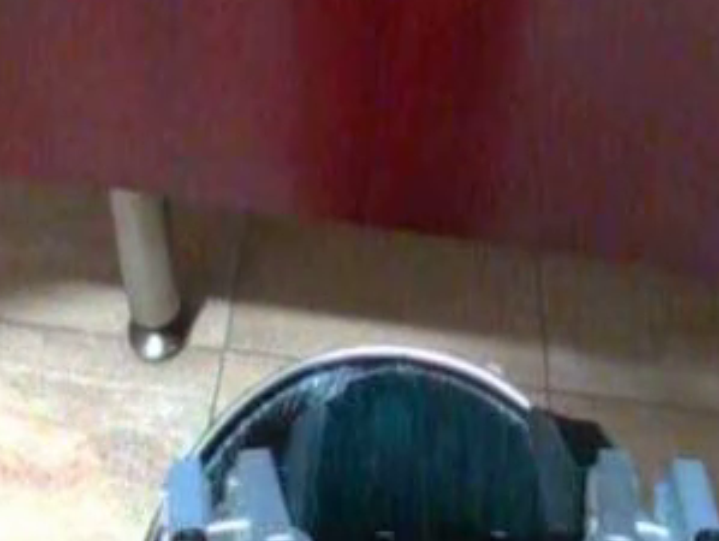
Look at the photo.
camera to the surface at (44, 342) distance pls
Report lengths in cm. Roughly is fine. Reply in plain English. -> The surface at (44, 342) is at a depth of 74 centimetres.
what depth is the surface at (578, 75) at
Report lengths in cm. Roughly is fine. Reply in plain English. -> The estimated depth of the surface at (578, 75) from the camera is 48 centimetres.
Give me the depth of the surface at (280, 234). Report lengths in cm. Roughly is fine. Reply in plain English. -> The photo places the surface at (280, 234) at a depth of 82 centimetres.
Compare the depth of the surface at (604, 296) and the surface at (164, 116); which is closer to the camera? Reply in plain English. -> Of the surface at (604, 296) and the surface at (164, 116), the one in front from the camera's view is the surface at (164, 116).
